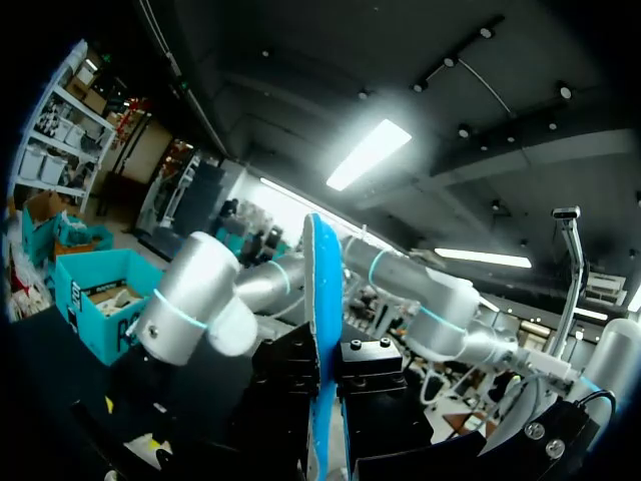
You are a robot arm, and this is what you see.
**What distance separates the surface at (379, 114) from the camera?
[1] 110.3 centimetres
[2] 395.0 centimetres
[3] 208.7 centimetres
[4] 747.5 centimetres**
3

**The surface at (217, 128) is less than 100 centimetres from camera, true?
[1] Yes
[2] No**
2

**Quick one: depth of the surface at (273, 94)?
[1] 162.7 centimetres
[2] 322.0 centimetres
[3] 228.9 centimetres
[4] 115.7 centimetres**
3

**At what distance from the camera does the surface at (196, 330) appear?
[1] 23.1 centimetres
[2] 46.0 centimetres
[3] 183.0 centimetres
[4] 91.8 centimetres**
1

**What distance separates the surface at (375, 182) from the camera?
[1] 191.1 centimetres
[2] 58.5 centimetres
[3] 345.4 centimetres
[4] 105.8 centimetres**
3

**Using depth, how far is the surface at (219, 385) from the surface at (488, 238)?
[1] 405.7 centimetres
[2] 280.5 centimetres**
1

